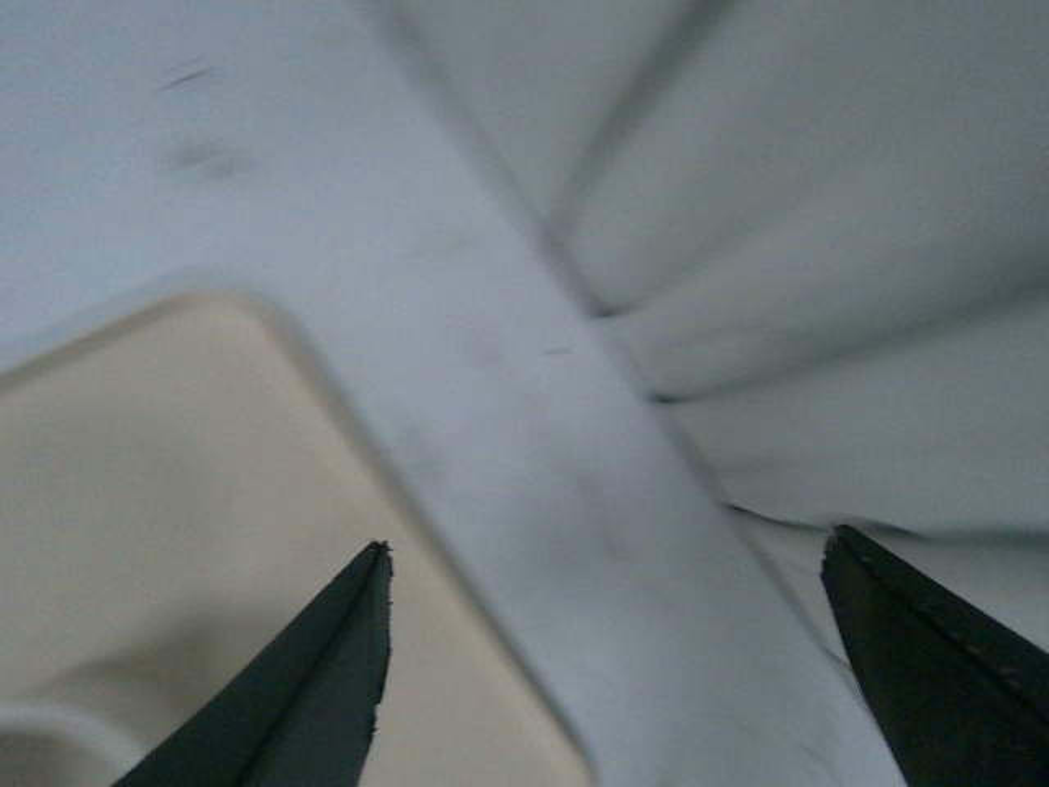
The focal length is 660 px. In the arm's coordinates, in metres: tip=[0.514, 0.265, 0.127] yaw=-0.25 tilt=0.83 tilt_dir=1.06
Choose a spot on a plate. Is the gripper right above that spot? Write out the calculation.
Plate: pixel (163, 491)
Where the gripper would land: (416, 565)
Gap right in the picture ≈ -0.099 m
Gap up in the picture ≈ 0.025 m
Picture right, in the arm's axes = (cos(yaw), sin(yaw)) = (cos(-0.25), sin(-0.25)) = (0.969, -0.247)
Picture up, in the arm's axes = (-sin(yaw), cos(yaw)) = (0.247, 0.969)
Move = gap right × picture right + gap up × picture up = -0.099 × (0.969, -0.247) + 0.025 × (0.247, 0.969) = (-0.090, 0.049) m
New position = tip + move = (0.514, 0.265) + (-0.090, 0.049) = (0.424, 0.314) m
Distance to move = √((-0.090)² + 0.049²) = 0.102 m
Lined up (within 0.02 m)? 0.102 ≥ 0.02, so no
